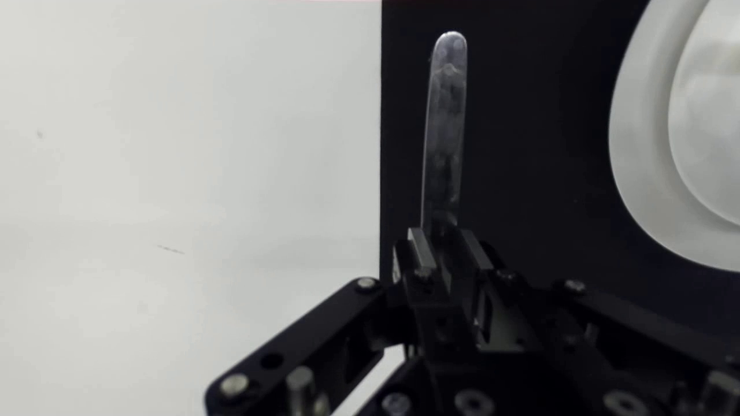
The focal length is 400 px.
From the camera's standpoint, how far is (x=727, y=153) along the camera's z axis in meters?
0.219

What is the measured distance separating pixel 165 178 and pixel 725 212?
355 millimetres

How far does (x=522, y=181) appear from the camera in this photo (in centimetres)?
25.9

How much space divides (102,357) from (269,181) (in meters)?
0.274

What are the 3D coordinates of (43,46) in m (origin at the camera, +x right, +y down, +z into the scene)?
(-0.194, -0.098, 0.240)

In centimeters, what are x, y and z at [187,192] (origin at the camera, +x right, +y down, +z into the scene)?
(-12.8, -1.1, 28.5)

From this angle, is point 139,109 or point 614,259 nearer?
point 139,109

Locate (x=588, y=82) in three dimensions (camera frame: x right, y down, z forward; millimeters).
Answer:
(129, -71, 227)

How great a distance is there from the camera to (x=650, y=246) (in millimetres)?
273

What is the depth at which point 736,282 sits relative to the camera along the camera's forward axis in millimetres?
282

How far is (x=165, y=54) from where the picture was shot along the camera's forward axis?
237 mm

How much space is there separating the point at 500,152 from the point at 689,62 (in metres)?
0.100

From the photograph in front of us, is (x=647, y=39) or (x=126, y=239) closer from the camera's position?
(x=647, y=39)

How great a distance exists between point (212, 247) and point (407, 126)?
177 millimetres

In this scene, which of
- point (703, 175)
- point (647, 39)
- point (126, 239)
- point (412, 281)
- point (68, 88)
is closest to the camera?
point (412, 281)

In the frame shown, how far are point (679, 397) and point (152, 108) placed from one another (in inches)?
11.30

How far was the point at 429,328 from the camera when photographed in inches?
3.73

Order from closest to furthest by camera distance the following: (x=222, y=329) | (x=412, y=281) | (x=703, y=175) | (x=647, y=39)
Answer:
1. (x=412, y=281)
2. (x=647, y=39)
3. (x=703, y=175)
4. (x=222, y=329)

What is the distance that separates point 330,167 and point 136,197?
0.485 feet

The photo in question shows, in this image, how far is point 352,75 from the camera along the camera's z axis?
23.5 centimetres

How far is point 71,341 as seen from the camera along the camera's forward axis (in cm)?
37.9

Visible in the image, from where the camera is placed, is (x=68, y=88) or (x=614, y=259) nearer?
(x=68, y=88)

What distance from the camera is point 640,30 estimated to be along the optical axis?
0.640 ft
